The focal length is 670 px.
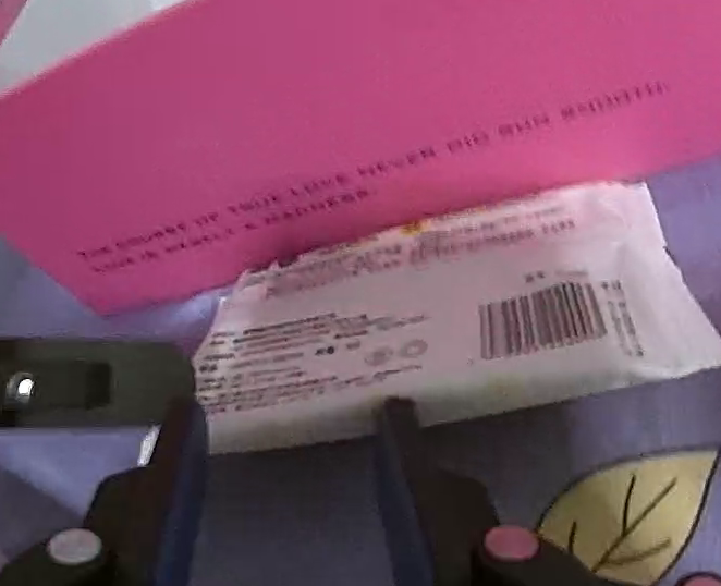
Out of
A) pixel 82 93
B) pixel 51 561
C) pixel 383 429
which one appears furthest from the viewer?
pixel 82 93

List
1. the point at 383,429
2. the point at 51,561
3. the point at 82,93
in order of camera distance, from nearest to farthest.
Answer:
the point at 51,561, the point at 383,429, the point at 82,93

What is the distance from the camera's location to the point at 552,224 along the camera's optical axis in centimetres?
16.6

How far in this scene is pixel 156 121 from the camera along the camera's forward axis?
6.08 inches

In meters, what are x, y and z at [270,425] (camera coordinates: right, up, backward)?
(-0.018, -0.028, -0.137)

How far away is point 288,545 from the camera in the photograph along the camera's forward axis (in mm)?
149

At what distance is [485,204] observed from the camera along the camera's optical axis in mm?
182

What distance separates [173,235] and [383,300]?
0.230 ft

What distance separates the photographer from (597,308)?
5.50 inches

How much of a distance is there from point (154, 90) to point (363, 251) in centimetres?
7.1

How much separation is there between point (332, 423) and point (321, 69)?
7.7 centimetres

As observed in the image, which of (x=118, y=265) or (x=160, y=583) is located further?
(x=118, y=265)

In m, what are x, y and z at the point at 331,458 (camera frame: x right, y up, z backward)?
(-0.007, -0.040, -0.160)

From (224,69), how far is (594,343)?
10.0cm

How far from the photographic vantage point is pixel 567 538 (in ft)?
0.415

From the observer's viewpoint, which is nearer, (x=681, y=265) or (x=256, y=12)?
(x=256, y=12)

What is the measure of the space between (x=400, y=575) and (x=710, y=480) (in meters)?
0.072

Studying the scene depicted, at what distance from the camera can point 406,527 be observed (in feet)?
0.306

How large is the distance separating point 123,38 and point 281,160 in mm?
51

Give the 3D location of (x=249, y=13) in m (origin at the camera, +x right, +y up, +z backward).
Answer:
(-0.022, 0.058, -0.130)

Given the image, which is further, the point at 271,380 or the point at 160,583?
the point at 271,380

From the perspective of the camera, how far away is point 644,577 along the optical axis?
4.51 inches

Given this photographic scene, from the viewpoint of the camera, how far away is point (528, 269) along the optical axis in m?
0.156
